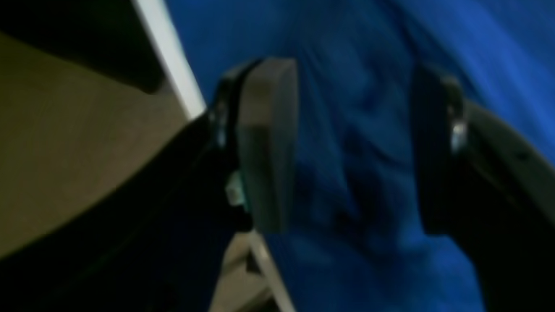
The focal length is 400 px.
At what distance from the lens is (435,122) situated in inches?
3.64

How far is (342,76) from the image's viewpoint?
0.239 metres

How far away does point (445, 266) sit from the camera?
0.203 meters

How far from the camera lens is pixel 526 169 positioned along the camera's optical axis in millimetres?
68

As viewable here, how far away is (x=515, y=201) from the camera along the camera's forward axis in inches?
2.54

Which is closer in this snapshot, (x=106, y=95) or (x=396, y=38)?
(x=396, y=38)

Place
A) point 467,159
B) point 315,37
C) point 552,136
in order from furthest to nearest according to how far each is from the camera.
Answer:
point 315,37
point 552,136
point 467,159

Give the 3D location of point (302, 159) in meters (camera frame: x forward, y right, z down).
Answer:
(0.243, 0.016, 0.002)

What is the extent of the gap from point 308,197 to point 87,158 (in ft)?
3.866

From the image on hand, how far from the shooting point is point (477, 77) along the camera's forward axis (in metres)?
0.204

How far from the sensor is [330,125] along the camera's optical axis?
23.7 cm

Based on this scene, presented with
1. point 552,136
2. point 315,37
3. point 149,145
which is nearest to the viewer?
point 552,136

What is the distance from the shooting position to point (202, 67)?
28.1cm

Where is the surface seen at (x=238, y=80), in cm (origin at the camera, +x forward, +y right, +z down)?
(9.7, -0.9, -1.8)

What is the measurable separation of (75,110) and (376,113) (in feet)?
4.165

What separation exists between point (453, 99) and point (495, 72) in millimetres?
146

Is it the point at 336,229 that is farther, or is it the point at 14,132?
the point at 14,132

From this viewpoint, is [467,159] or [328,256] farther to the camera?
[328,256]

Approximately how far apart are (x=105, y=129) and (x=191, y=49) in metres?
1.068

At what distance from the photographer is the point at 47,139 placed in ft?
4.389

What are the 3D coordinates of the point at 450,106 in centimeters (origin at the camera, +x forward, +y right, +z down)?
(8.4, 3.9, -1.1)

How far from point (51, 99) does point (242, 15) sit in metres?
1.266

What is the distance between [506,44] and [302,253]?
16.8 centimetres
